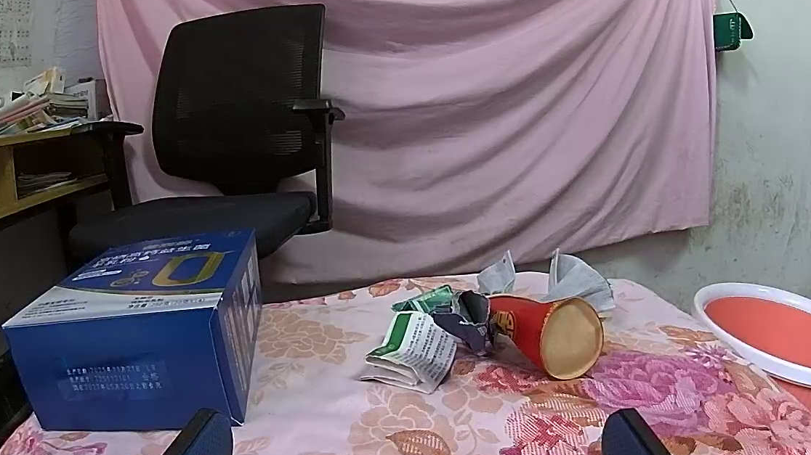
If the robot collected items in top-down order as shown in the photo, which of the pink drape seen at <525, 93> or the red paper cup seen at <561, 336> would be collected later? The red paper cup.
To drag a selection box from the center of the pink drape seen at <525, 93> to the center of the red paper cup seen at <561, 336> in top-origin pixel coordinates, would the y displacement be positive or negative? Positive.
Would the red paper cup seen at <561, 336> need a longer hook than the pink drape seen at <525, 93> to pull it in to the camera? No.
